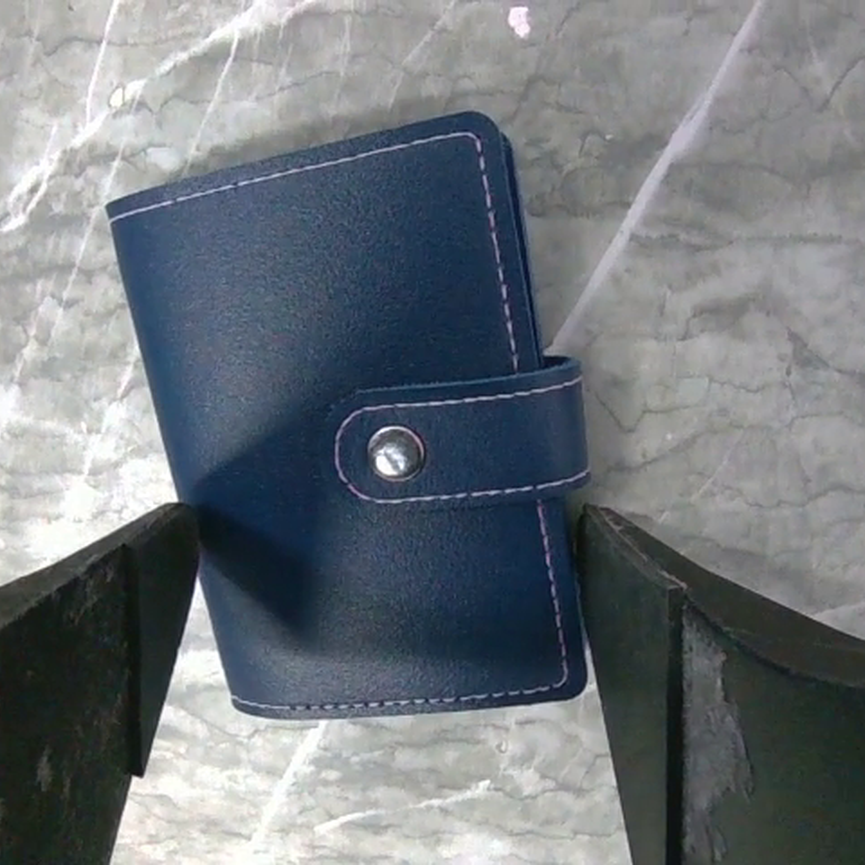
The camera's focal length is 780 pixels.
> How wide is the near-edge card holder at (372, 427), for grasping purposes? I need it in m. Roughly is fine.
About 0.08 m across.
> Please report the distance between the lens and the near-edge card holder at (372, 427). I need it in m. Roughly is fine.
About 0.13 m.
